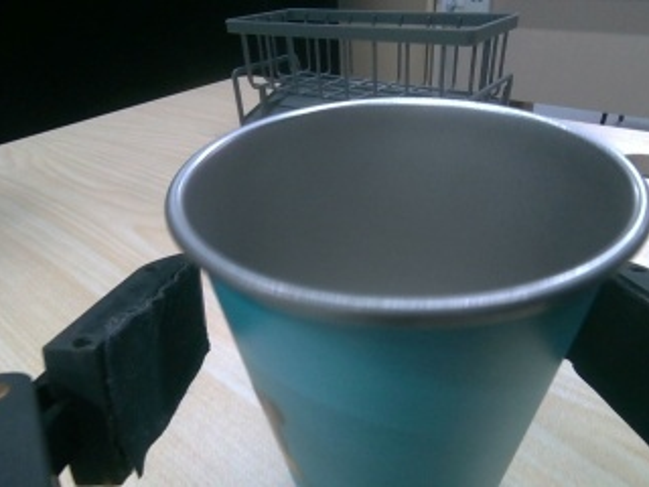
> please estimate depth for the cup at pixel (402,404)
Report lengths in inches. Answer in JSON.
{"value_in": 2.2}
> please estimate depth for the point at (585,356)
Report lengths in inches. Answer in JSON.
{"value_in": 3.4}
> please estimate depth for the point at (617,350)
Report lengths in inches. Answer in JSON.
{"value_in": 3.1}
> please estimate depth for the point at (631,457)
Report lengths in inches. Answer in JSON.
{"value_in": 5.8}
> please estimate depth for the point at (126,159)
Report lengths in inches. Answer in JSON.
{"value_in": 16.3}
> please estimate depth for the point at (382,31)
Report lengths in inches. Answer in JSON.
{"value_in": 12.0}
